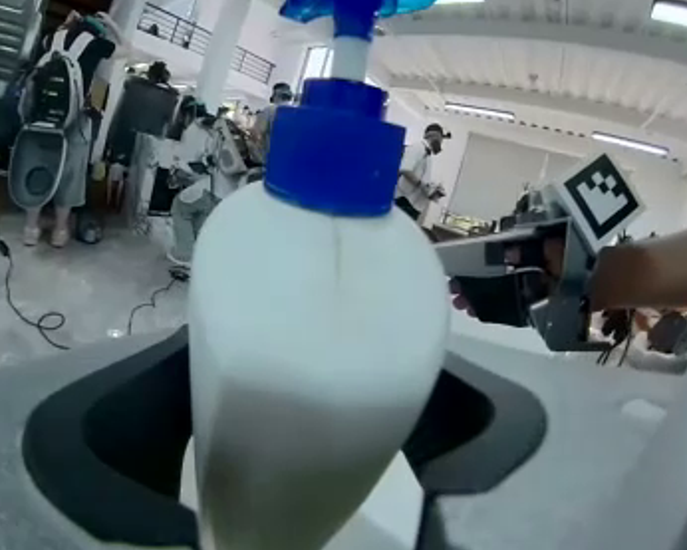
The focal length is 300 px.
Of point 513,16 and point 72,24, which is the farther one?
point 513,16

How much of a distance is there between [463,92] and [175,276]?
16.639 ft

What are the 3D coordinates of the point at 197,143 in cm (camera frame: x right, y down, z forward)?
(-98.3, -84.6, 172.4)

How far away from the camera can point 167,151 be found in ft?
6.639

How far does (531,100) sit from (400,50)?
2208 mm

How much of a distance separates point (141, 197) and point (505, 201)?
6.454 meters

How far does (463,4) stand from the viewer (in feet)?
7.160

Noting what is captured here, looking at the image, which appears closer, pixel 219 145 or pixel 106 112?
pixel 219 145

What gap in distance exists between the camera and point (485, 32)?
2.344 metres

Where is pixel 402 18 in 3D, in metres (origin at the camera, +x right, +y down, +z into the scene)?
(0.842, -3.003, 2.765)

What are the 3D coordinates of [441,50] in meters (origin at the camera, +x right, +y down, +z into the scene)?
(1.516, -3.012, 3.381)

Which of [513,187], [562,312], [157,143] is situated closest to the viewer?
[562,312]

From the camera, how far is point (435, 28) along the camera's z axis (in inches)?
102.18

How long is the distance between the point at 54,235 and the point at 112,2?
2.706 metres

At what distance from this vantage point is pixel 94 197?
6.763ft

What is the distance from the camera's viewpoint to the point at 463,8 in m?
2.261

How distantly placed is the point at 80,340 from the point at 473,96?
564.5cm

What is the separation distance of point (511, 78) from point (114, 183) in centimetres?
530.4

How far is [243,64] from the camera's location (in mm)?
8064

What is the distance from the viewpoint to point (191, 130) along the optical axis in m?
1.718

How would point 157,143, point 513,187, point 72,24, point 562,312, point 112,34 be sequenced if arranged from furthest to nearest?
point 513,187 → point 157,143 → point 112,34 → point 72,24 → point 562,312

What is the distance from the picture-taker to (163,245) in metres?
2.184

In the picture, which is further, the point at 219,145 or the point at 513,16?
the point at 513,16
